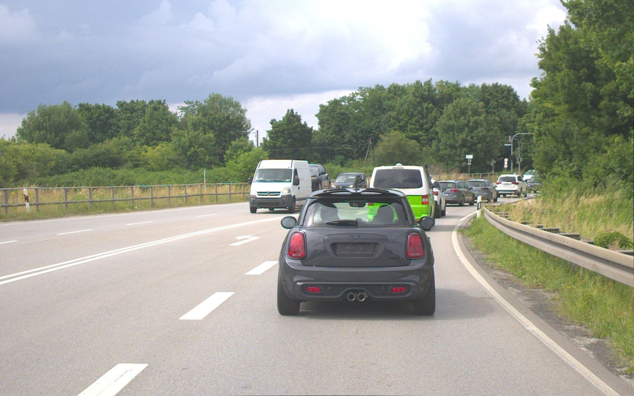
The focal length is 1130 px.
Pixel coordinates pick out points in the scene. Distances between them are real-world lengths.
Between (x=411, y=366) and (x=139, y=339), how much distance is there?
2.97 metres

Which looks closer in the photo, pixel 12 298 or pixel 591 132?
pixel 12 298

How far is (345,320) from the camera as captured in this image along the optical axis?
12.1 meters

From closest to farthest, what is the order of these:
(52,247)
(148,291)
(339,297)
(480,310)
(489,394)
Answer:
(489,394) → (339,297) → (480,310) → (148,291) → (52,247)

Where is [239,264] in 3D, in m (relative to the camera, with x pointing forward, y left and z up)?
(20.21, 1.35, -1.25)

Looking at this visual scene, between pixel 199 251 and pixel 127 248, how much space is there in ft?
7.24

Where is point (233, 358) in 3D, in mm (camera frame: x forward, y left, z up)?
(9643, 690, -1398)

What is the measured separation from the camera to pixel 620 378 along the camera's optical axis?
28.3 feet

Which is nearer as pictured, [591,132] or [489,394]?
[489,394]

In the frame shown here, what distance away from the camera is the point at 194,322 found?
12.1 metres

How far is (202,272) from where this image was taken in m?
18.5

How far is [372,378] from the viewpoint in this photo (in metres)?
8.65

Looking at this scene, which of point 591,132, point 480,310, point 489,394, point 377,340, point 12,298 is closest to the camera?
point 489,394

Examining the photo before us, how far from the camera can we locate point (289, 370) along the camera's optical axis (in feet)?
29.5

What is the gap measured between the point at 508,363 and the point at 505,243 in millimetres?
14054

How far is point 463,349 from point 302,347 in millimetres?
1454

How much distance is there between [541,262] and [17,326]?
9.08 meters

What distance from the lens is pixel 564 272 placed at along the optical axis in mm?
15499

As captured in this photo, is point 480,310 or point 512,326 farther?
point 480,310

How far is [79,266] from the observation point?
19.6 m

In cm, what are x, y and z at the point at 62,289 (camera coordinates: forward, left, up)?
(1556, 347, -131)

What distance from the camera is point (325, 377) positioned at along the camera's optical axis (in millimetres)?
8824

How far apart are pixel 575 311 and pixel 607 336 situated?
66.5 inches
